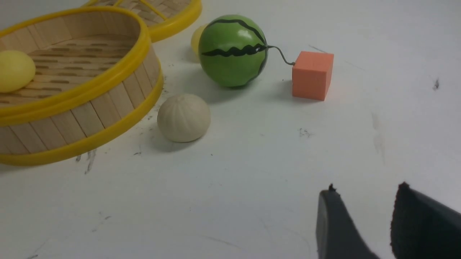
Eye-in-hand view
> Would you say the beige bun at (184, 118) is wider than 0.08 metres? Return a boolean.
False
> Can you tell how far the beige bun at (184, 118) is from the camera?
11.8 inches
